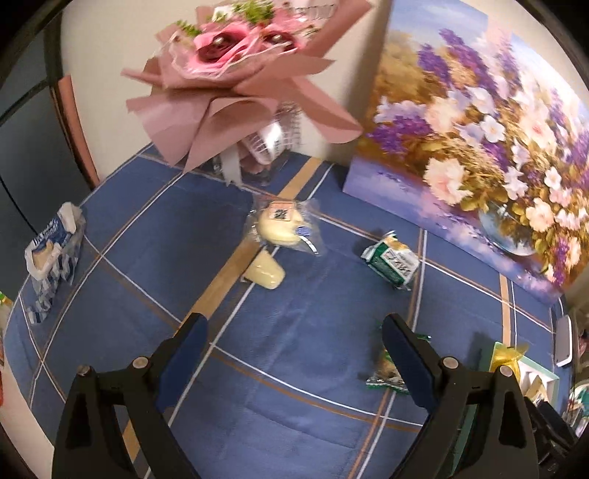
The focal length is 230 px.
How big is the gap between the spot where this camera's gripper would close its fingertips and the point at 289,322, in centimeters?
11.5

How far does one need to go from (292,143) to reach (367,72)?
19.7 centimetres

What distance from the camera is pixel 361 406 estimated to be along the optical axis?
0.19m

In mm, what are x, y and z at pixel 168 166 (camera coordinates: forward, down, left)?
(391, -178, 259)

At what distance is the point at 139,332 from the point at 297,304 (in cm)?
19.4

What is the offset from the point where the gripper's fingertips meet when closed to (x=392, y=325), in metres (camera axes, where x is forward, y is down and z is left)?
(-0.036, -0.001, -0.047)

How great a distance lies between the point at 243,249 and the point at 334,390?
0.20m

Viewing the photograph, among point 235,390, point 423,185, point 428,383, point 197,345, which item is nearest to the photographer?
point 428,383

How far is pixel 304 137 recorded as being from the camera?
1.333 ft

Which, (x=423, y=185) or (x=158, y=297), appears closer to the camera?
(x=158, y=297)

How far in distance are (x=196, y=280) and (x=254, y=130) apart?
0.18 m

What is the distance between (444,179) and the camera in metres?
0.27

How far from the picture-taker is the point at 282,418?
177 millimetres

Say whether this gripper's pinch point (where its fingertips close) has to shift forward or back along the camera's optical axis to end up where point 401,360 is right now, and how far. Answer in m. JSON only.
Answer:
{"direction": "back", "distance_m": 0.047}

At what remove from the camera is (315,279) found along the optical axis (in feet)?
0.89

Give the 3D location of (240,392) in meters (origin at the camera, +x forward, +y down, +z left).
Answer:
(0.189, 0.139, 0.053)

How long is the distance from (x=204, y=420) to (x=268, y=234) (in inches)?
8.71

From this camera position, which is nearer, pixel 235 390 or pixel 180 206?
pixel 235 390

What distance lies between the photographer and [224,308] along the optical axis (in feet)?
0.79

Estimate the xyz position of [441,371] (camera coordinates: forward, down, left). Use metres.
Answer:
(0.061, 0.044, -0.054)

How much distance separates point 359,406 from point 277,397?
8.6cm

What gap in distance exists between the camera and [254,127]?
188mm

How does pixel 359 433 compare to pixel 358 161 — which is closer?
pixel 359 433

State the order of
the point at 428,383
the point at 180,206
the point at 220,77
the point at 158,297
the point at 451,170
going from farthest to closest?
1. the point at 180,206
2. the point at 451,170
3. the point at 158,297
4. the point at 220,77
5. the point at 428,383

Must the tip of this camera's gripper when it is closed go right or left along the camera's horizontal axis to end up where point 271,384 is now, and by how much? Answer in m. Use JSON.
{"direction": "left", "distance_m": 0.021}

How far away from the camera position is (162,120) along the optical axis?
0.20 meters

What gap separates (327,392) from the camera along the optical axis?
0.644 ft
